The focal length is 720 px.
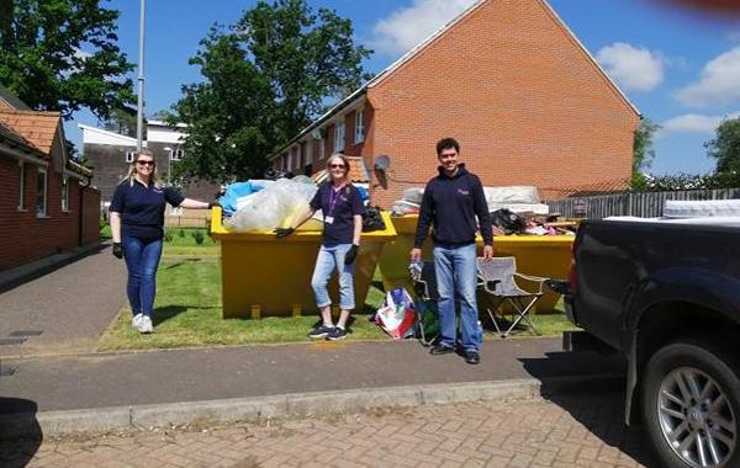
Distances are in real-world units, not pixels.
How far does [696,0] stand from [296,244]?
7.03 m

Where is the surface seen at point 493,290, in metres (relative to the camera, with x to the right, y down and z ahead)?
(1.32, 0.60, 7.68)

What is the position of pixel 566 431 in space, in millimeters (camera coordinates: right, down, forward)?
(1342, 1351, 4902)

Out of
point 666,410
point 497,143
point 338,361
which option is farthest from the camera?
point 497,143

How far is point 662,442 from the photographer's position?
4051 millimetres

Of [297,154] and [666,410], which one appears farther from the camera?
[297,154]

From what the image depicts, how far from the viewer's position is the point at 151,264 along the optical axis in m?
7.57

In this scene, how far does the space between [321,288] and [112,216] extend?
2.30 m

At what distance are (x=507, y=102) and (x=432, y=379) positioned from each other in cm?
2316

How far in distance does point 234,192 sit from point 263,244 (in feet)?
3.50

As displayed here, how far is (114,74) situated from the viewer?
4081 centimetres

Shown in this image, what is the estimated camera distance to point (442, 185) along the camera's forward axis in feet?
21.7

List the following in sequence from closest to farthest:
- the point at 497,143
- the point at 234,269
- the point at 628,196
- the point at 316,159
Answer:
the point at 234,269
the point at 628,196
the point at 497,143
the point at 316,159

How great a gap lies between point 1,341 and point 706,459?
6.29 m

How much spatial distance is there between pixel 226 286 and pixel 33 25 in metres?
35.6

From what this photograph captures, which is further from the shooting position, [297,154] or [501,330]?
[297,154]

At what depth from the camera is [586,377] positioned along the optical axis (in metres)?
5.87

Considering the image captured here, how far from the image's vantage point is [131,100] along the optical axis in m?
40.4

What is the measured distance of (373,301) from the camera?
995cm

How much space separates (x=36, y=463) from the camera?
4.20 metres

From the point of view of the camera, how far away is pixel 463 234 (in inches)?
254

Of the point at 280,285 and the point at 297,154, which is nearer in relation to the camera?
the point at 280,285

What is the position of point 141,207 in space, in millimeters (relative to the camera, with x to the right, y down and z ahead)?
(-2388, -277, 7500)
